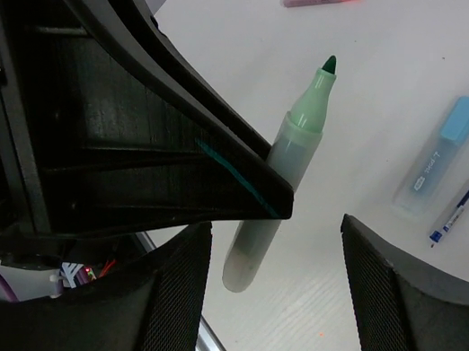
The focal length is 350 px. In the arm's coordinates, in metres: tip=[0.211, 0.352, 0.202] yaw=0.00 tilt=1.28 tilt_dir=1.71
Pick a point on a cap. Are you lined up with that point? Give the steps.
Cap: pixel (466, 112)
Spot straight below the gripper: (275, 225)
Offset right in the picture: about 0.104 m
Offset up in the picture: about 0.127 m
Picture right, in the arm's axes = (cos(yaw), sin(yaw)) = (cos(0.00), sin(0.00)) = (1.000, 0.000)
Picture up, in the arm's axes = (-sin(yaw), cos(yaw)) = (0.000, 1.000)
Move = offset right * picture right + offset up * picture up = 0.104 * (1.000, 0.000) + 0.127 * (0.000, 1.000) = (0.104, 0.127) m
Target = tip + move = (0.211, 0.352) + (0.104, 0.127) = (0.315, 0.479) m
Length of the move = sqrt(0.104^2 + 0.127^2) = 0.164 m
Lined up (within 0.02 m)? 0.164 >= 0.02, so no
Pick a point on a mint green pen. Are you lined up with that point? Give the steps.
Mint green pen: pixel (298, 137)
Spot straight below the gripper: (275, 225)
Offset right in the picture: about 0.023 m
Offset up in the picture: about 0.023 m
Picture right, in the arm's axes = (cos(yaw), sin(yaw)) = (cos(0.00), sin(0.00)) = (1.000, 0.000)
Picture up, in the arm's axes = (-sin(yaw), cos(yaw)) = (0.000, 1.000)
Move = offset right * picture right + offset up * picture up = 0.023 * (1.000, 0.000) + 0.023 * (0.000, 1.000) = (0.023, 0.023) m
Target = tip + move = (0.211, 0.352) + (0.023, 0.023) = (0.234, 0.375) m
Length of the move = sqrt(0.023^2 + 0.023^2) = 0.033 m
Lined up (within 0.02 m)? 0.033 >= 0.02, so no
